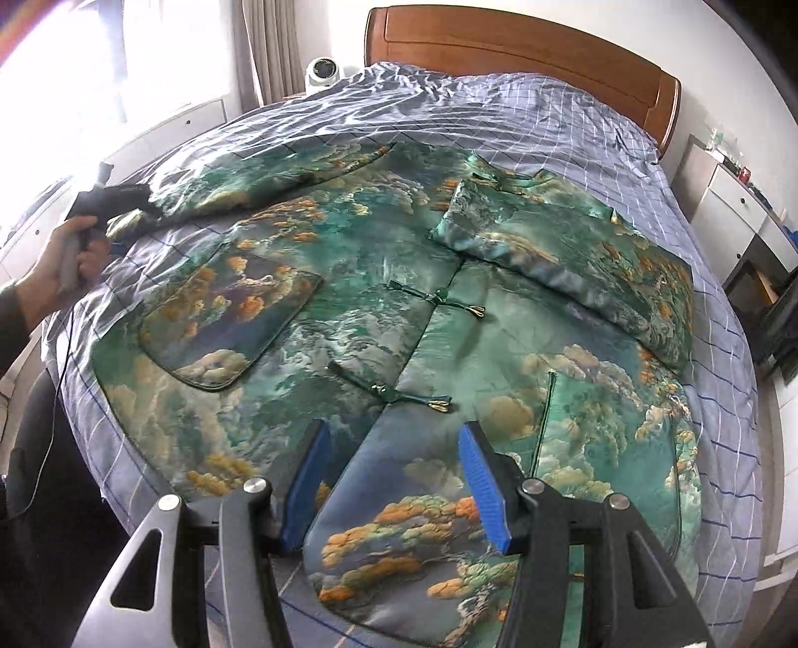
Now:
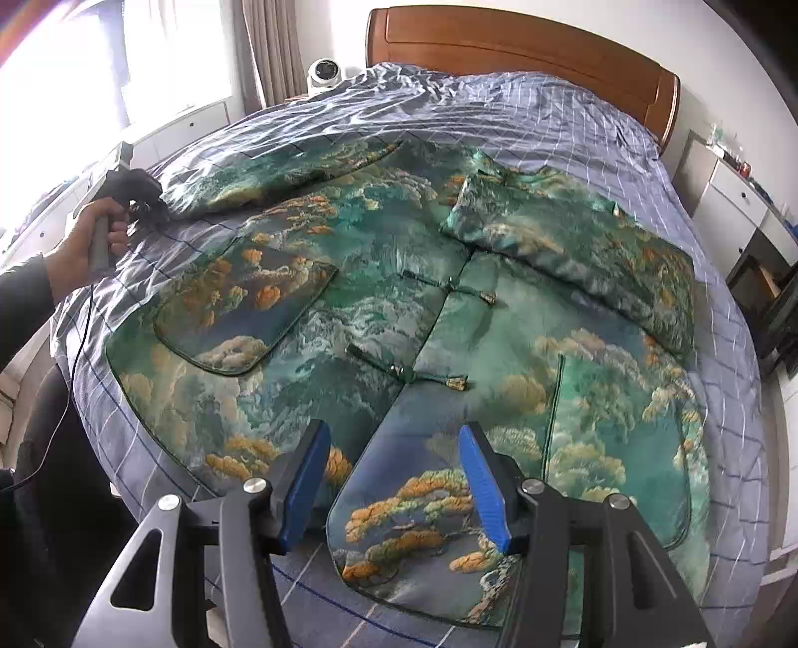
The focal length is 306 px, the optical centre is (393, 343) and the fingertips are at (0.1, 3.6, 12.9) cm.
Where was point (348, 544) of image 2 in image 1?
[325, 568]
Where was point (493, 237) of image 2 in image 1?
[485, 245]
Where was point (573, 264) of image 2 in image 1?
[568, 274]
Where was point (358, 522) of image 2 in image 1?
[335, 547]
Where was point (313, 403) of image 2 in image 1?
[292, 422]
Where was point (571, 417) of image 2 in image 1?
[559, 440]
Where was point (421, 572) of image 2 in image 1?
[399, 597]
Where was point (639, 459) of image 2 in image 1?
[629, 483]
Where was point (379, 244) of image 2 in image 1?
[366, 252]
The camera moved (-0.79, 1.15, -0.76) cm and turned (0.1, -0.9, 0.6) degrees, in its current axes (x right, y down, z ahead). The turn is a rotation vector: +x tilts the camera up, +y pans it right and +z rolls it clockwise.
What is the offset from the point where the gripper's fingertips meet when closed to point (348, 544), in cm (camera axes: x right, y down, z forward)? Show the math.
Match in image 1: (325, 568)
Lens distortion: too large to triangulate
Depth by eye ≈ 12.0 cm
Right of the camera ≈ -2.1 cm
Down from the camera ≈ 9.4 cm
From the fingertips = (right, down, depth) - fingertips = (-2.1, 9.4, 12.0) - (0.1, 3.6, 12.9) = (-2.2, 5.8, -0.9) cm
Is that point where the fingertips would close? no
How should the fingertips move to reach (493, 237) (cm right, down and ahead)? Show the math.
Match in image 1: (485, 245)
Lens distortion: small
With the camera's turn undone = (485, 245) rotated by (-0.1, 0.9, -0.6) degrees = (489, 244)
Disparity in y = 244 - 237 = 7 px, too small to triangulate
Depth by eye ≈ 28.0 cm
Right of the camera ≈ 9.9 cm
Down from the camera ≈ -10.7 cm
From the fingertips = (right, down, depth) - fingertips = (9.9, -10.7, 28.0) - (0.1, 3.6, 12.9) = (9.8, -14.3, 15.1) cm
Is that point where the fingertips would close? no
